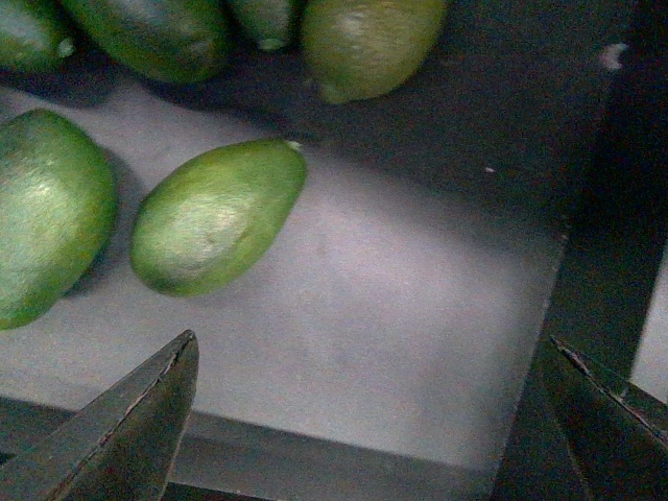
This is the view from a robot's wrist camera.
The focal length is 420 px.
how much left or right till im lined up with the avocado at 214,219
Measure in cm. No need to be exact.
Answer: About 6 cm left.
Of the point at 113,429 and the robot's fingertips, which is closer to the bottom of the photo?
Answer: The point at 113,429 is nearer the bottom of the photo than the robot's fingertips.
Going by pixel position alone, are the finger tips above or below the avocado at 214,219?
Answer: The finger tips appear below the avocado at 214,219 in the image.
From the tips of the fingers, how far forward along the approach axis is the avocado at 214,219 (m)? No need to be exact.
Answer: Approx. 0.07 m.
